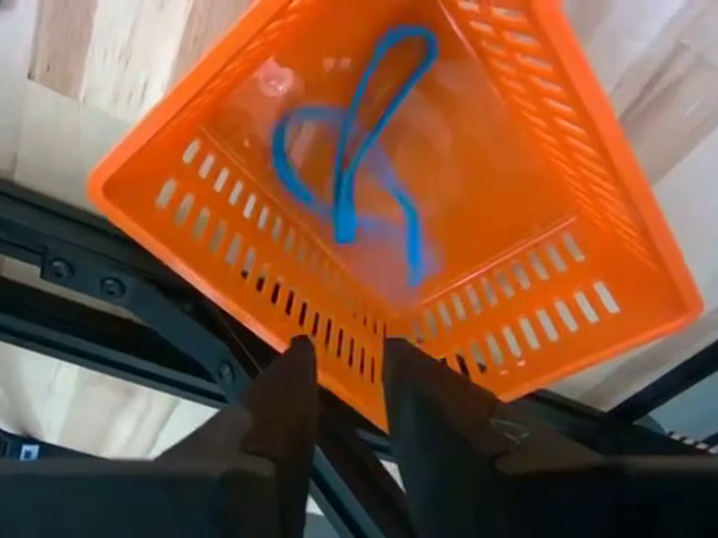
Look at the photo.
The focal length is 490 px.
<question>How far is the orange rectangular plastic basket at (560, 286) beyond where the jaws currently end, along the gripper axis? Measure in m. Answer in a sentence.</question>
<answer>The fingertips would draw level with the orange rectangular plastic basket after a forward move of 0.075 m.</answer>
<question>In this picture, the orange rectangular plastic basket is left of the gripper or right? Answer in a sentence.</question>
<answer>Aligning the TCP with the orange rectangular plastic basket requires a shift to the right.</answer>
